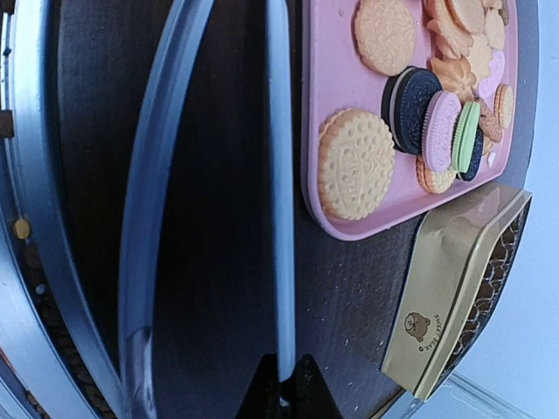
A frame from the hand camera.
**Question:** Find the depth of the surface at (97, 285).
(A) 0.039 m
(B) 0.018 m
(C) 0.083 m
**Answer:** C

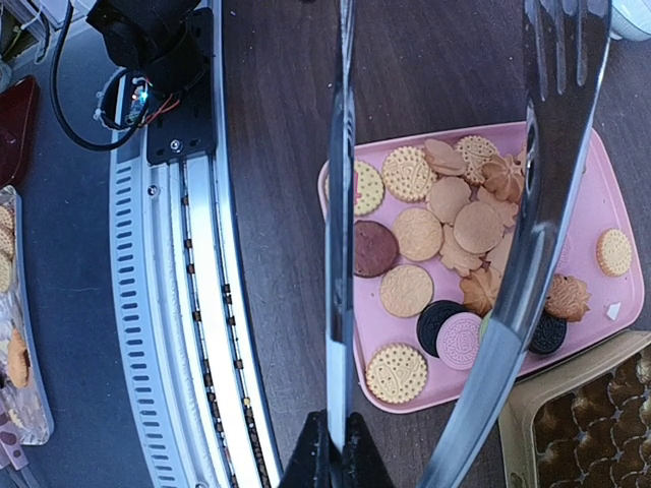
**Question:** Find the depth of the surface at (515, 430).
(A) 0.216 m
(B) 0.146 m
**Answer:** A

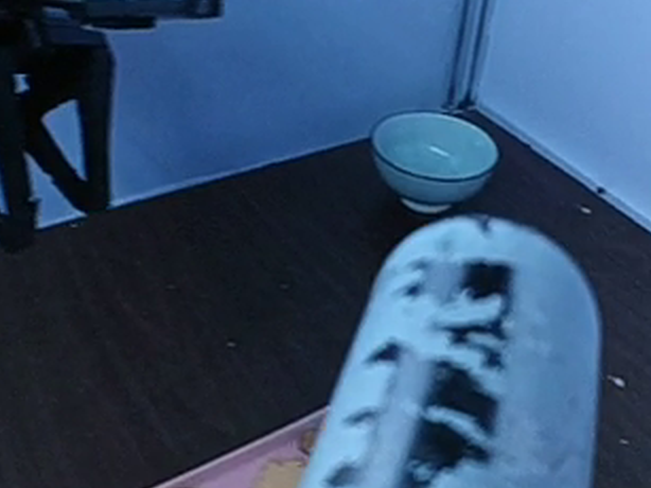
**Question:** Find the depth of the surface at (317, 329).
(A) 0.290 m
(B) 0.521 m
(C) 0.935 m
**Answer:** B

